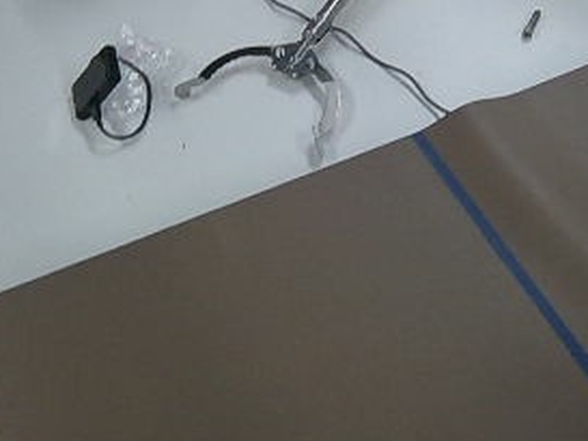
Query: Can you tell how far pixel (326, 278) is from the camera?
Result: 744 mm.
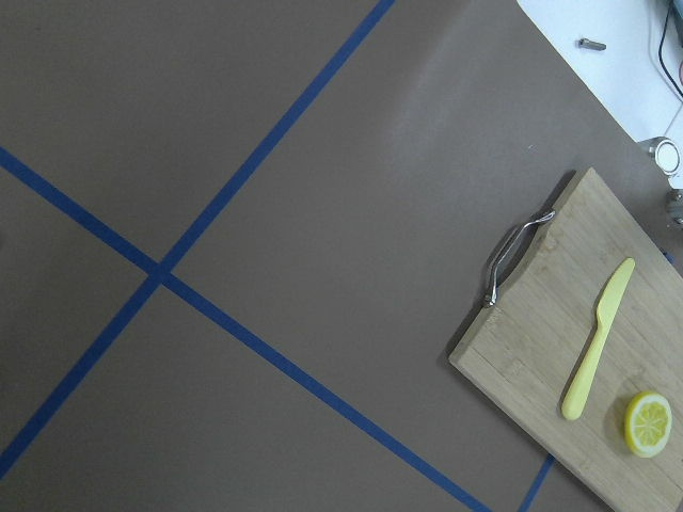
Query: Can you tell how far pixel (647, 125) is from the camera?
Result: 653 mm.
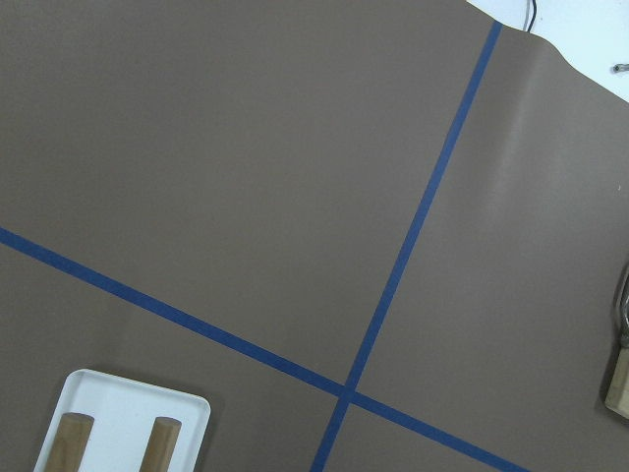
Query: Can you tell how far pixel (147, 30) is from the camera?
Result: 384 mm.
